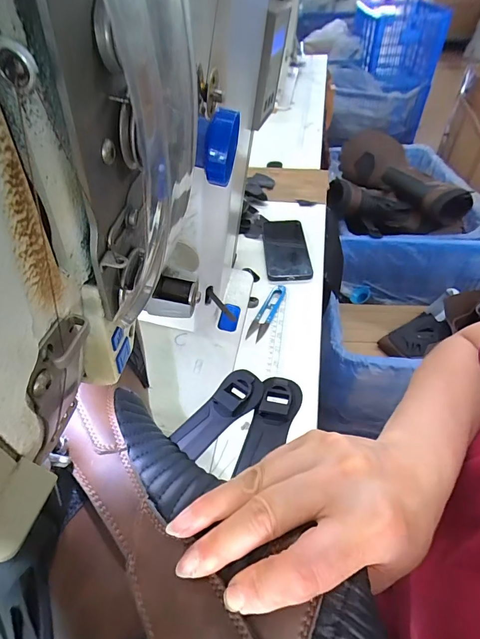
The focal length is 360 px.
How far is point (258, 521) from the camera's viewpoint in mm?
163

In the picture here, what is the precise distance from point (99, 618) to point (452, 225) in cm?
118.8

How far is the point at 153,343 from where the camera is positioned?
19.29 inches

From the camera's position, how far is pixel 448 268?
103.2 centimetres

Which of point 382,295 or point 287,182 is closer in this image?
point 287,182

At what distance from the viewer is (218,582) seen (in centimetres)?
17.0

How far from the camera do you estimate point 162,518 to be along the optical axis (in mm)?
194

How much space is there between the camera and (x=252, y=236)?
700 millimetres

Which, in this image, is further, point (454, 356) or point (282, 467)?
point (454, 356)

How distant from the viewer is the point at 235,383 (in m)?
0.278

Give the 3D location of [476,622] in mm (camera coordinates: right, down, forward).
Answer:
(127, 163, 191)

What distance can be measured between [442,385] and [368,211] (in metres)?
0.916

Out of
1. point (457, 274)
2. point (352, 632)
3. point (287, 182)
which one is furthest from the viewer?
point (457, 274)

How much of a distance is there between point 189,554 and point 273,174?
2.943 feet

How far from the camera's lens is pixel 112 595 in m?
0.193

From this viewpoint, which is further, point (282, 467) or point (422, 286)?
point (422, 286)

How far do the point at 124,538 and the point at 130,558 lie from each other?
0.40 inches

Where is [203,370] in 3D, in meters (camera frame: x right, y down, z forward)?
(-0.050, 0.068, 0.482)

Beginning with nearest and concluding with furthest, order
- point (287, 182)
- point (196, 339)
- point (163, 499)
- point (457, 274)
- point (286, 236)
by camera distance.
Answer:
point (163, 499) < point (196, 339) < point (286, 236) < point (287, 182) < point (457, 274)

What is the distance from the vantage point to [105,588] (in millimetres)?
195

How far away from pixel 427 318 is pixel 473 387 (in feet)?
2.633

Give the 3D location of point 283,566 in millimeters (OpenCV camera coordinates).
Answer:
(17, 99, 143)

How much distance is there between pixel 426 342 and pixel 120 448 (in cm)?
94.9
